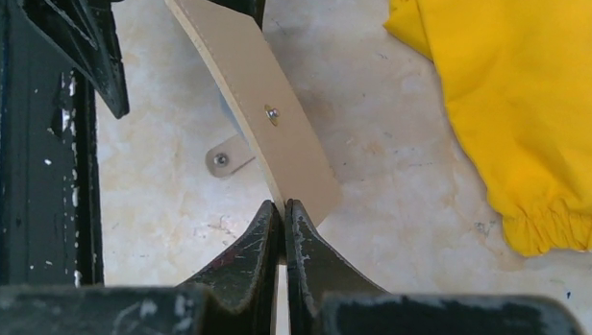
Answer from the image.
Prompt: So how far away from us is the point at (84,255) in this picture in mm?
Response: 307

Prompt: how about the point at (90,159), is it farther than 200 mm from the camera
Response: yes

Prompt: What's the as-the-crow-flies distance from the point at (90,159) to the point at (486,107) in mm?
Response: 291

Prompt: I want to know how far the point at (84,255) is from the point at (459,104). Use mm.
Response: 287

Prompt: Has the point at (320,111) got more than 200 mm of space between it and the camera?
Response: yes

